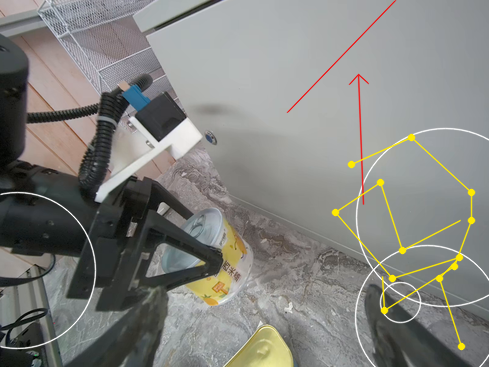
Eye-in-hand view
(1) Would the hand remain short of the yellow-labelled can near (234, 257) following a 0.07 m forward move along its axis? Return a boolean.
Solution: true
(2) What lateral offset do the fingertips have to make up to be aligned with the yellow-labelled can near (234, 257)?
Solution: left 0.027 m
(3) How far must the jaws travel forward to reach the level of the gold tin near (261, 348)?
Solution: 0.064 m
